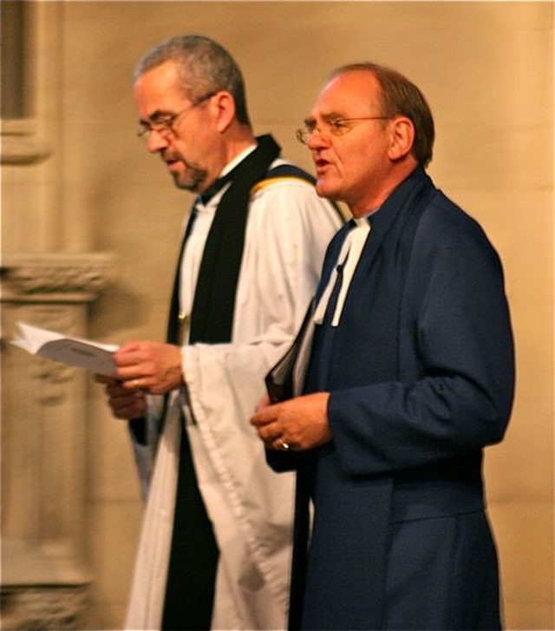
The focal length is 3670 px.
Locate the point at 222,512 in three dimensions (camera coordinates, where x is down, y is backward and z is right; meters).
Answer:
(0.63, -11.68, -0.18)

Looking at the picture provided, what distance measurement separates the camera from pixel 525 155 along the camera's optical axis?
15.0 metres

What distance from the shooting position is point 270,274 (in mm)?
11812

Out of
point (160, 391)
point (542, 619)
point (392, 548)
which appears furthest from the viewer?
point (542, 619)

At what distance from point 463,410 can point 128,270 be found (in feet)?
22.0

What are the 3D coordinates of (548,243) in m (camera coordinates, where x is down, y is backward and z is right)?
(-0.29, -14.99, 1.11)

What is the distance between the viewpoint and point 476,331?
862 centimetres

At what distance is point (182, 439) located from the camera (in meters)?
12.0

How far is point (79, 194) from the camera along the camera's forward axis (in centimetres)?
1519

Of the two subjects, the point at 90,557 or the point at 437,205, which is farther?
the point at 90,557

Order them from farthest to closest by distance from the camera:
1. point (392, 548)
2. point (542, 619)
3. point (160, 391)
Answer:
point (542, 619) > point (160, 391) > point (392, 548)

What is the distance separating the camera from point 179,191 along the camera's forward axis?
15.2 m

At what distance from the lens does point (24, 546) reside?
14906 mm

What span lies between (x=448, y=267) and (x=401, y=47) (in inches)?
252

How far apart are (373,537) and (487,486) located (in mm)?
6300

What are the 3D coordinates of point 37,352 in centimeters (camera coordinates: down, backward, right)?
(11, -1077, -70)

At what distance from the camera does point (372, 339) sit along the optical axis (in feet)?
29.4

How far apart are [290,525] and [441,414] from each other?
314cm

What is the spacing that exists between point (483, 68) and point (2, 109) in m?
2.01

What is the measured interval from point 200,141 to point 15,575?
119 inches

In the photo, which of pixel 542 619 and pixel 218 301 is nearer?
pixel 218 301

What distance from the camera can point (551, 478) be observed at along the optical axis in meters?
15.0
